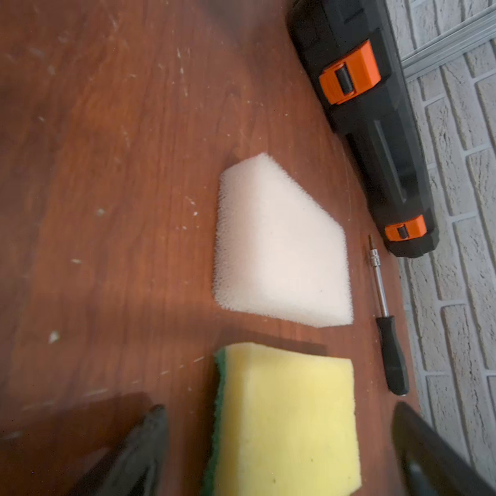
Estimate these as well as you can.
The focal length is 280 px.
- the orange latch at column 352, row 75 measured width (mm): 38
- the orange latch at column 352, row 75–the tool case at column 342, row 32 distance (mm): 36
